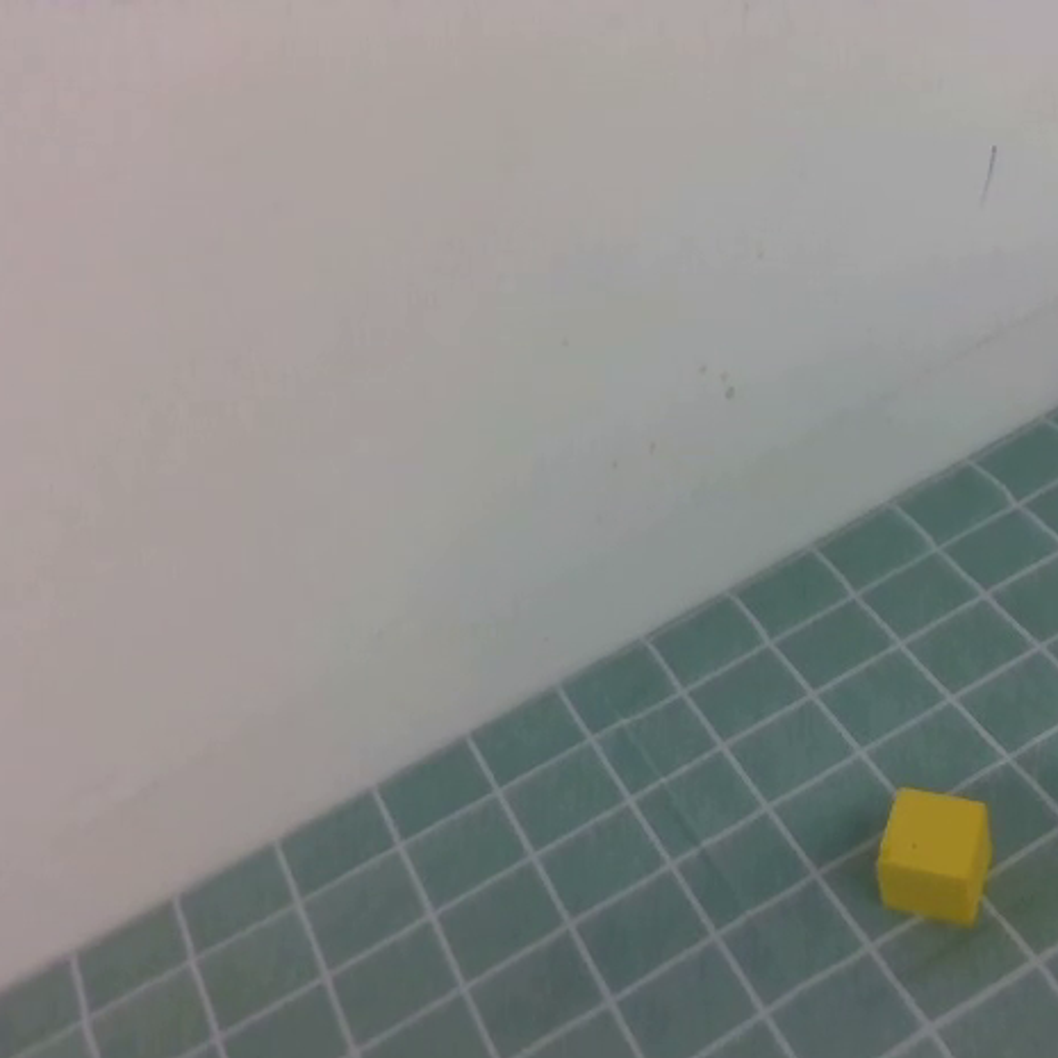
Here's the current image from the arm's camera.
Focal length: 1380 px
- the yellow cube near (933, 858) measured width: 4.2 cm
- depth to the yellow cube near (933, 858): 52.4 cm
